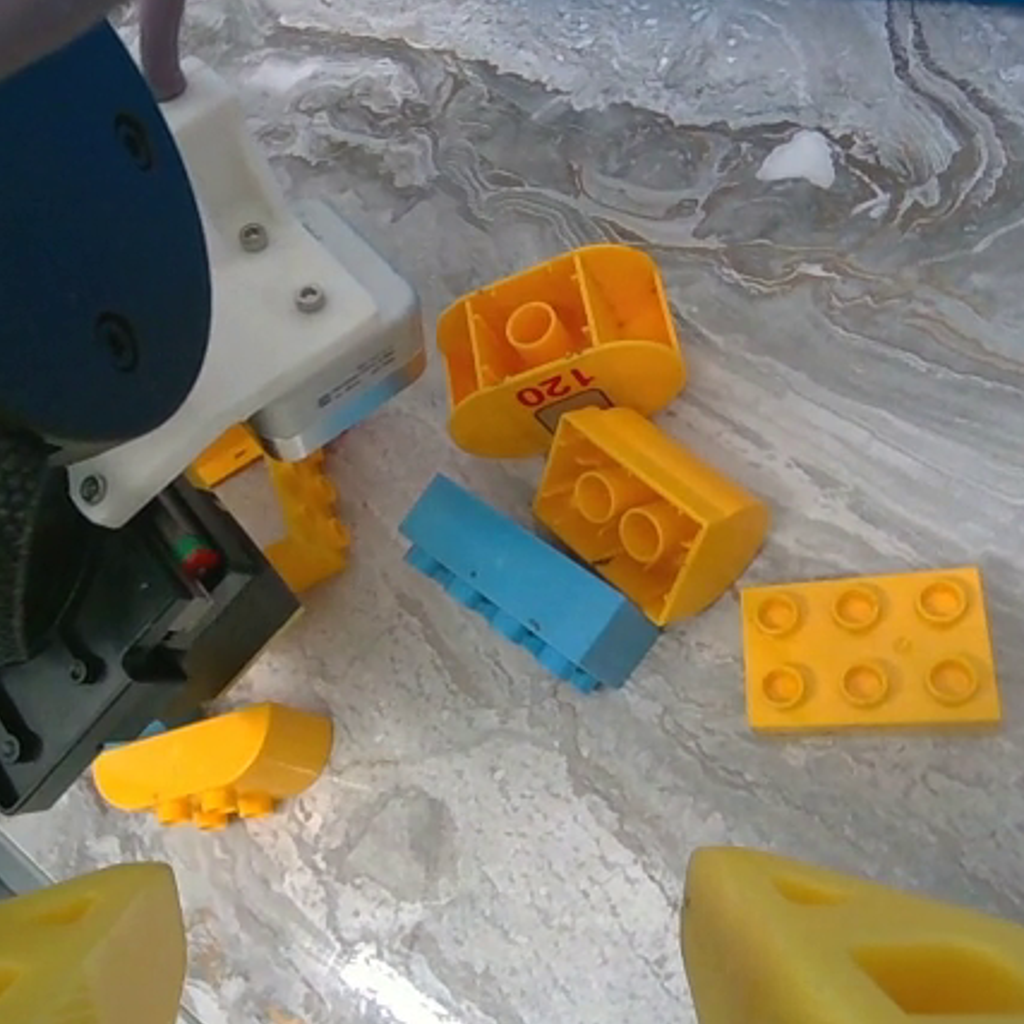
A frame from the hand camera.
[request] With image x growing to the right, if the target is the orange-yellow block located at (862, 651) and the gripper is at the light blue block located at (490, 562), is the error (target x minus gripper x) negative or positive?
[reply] Positive
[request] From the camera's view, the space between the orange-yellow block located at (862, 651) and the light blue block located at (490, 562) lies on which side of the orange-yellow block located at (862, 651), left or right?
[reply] Left
